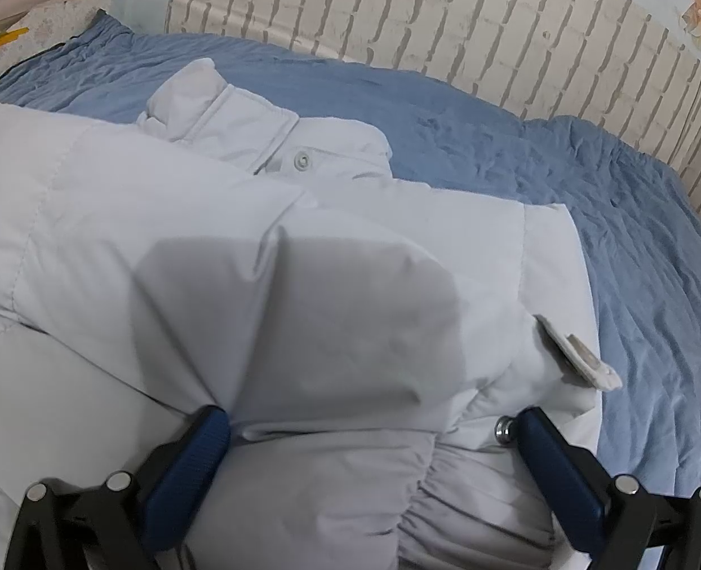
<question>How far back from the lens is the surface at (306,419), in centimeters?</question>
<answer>From the viewpoint of this photo, the surface at (306,419) is 9.6 centimeters away.</answer>
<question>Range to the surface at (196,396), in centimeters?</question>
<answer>From where the picture was taken, the surface at (196,396) is about 10.3 centimeters away.</answer>
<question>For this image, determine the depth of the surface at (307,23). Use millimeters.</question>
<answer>In camera coordinates, the surface at (307,23) has a depth of 814 millimeters.</answer>
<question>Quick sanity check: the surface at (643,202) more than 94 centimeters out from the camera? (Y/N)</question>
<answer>N</answer>
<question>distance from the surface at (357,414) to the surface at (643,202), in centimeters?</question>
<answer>A straight line from the surface at (357,414) to the surface at (643,202) would be 81.6 centimeters long.</answer>
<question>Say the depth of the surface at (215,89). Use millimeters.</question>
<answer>From where the picture was taken, the surface at (215,89) is about 222 millimeters away.</answer>
